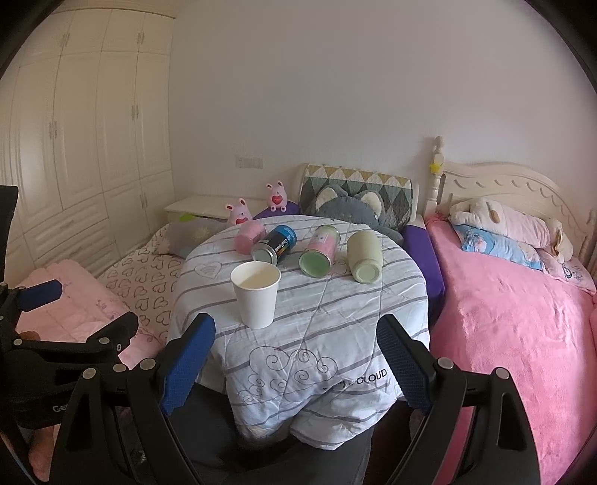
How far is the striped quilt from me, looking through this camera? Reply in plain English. The depth of the striped quilt is 11.7 inches.
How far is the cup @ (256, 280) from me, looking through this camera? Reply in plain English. The depth of the cup @ (256, 280) is 13.3 inches.
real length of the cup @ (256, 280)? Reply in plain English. Based on the photo, the length of the cup @ (256, 280) is estimated at 4.2 inches.
